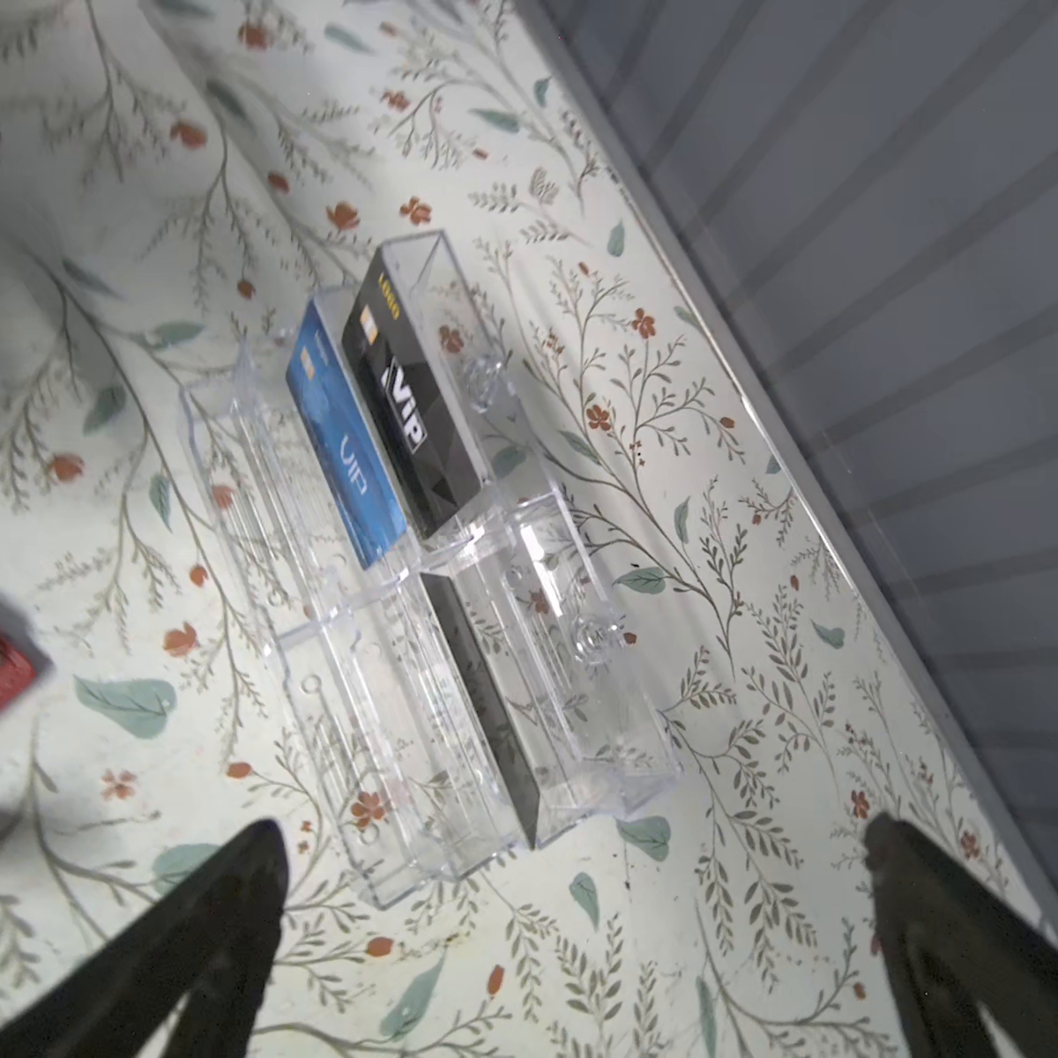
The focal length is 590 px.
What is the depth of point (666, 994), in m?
0.27
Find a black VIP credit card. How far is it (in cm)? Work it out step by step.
Position in the image: (383, 343)
Endpoints: (361, 285), (455, 514)
Span in the image = √((455 - 361)² + (514 - 285)²) = 248 px
Physical span ≈ 8.6 cm
Distance = focal length · physical span / span in the image = 590 · 8.6 / 248 = 20.5 cm
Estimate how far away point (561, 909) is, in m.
0.26
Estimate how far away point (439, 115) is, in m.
0.35
